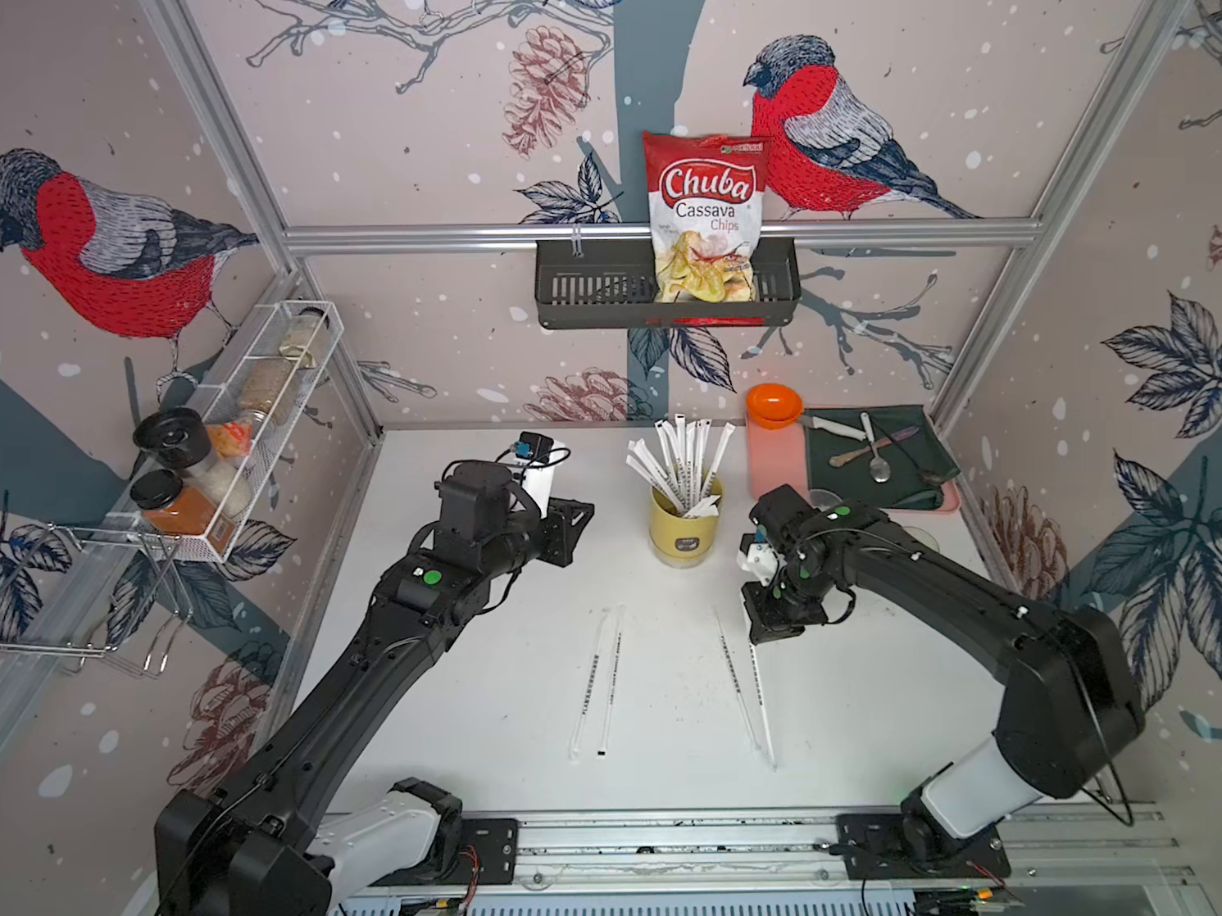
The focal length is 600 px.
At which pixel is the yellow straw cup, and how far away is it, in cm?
(679, 541), 94.0 cm
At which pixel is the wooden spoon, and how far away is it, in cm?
(836, 462), 115.9 cm
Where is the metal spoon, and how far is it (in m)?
(880, 470), 1.146 m
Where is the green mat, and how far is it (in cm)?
(903, 461), 115.4 cm
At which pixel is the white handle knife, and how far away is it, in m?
(817, 421), 1.218 m
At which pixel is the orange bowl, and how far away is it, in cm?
(769, 405), 120.4 cm
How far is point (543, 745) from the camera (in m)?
0.836
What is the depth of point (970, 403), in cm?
118.4
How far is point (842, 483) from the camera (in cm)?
113.0
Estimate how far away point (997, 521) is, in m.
1.100
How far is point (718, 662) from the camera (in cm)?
90.9
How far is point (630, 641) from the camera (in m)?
0.929
